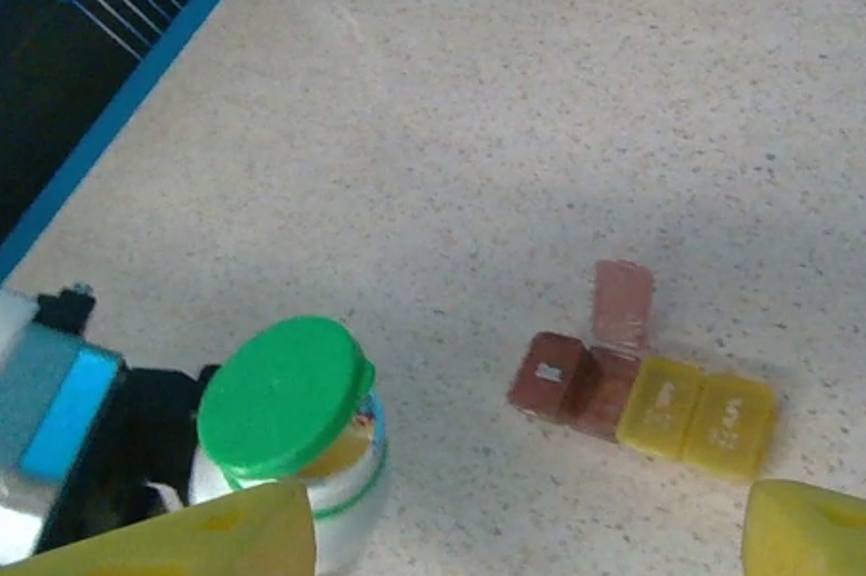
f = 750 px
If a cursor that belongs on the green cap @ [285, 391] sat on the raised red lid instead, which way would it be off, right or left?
right
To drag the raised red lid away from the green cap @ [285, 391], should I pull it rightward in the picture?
yes
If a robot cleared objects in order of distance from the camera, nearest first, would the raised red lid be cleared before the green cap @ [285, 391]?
no
